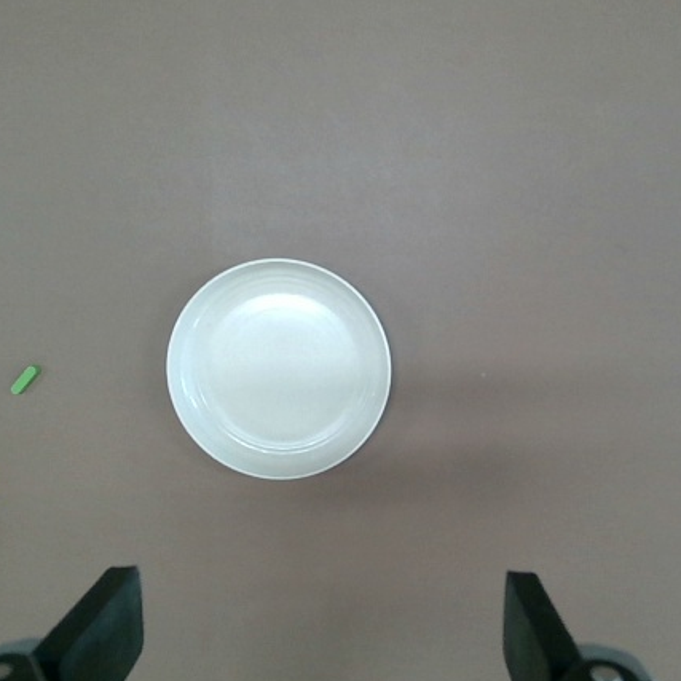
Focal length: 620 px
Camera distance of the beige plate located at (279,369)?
It's roughly 56.7 centimeters from the lens.
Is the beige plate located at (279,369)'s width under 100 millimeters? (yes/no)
no
